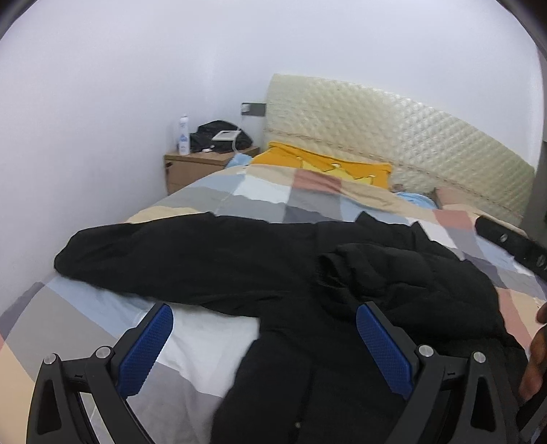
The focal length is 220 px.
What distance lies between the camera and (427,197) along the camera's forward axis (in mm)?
971

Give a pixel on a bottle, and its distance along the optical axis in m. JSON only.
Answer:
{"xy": [184, 134], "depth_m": 1.043}

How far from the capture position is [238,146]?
121.1 cm

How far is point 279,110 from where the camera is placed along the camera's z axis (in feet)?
3.664

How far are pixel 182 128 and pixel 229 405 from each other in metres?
1.176

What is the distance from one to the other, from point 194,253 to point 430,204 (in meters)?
1.017

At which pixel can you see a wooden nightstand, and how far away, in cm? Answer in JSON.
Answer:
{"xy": [196, 167], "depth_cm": 107.4}

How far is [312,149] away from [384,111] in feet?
1.464

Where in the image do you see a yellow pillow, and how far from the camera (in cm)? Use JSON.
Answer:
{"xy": [323, 167], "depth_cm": 90.3}

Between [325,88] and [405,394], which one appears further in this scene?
[325,88]

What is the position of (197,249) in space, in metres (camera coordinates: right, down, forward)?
(-0.130, 0.046, 0.365)

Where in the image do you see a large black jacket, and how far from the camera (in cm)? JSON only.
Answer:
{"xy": [269, 261], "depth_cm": 36.9}

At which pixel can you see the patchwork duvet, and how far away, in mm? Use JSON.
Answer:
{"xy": [88, 326], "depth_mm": 231}

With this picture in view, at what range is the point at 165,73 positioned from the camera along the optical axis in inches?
35.61

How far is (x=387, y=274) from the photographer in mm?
287

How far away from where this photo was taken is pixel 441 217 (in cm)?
74.9

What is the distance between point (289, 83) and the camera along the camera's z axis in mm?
1044

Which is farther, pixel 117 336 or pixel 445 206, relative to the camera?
pixel 445 206

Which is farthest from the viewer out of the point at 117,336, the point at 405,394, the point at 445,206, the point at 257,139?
the point at 257,139

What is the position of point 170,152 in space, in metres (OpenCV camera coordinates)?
(-0.580, -0.408, 1.140)

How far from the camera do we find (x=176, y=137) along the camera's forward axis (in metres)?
1.171

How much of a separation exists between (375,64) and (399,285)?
120.3 centimetres

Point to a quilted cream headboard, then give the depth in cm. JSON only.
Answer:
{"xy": [396, 138], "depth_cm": 95.7}
